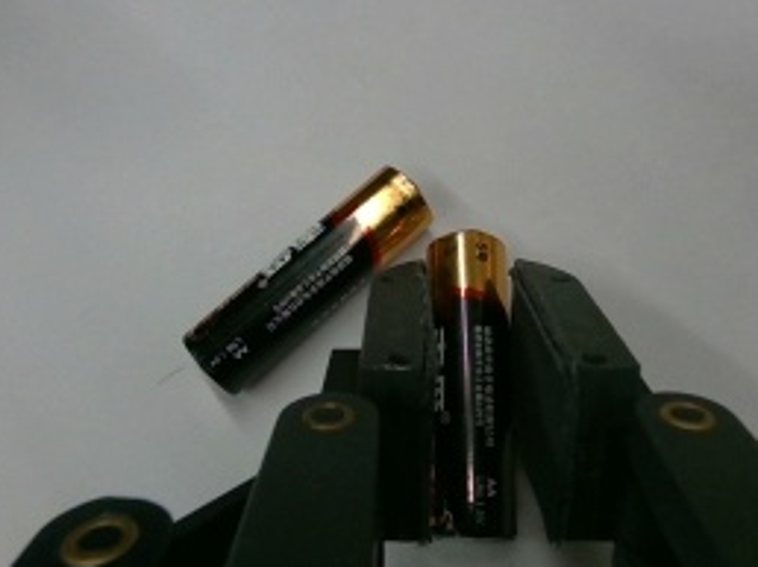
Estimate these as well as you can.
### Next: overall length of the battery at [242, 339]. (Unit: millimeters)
47

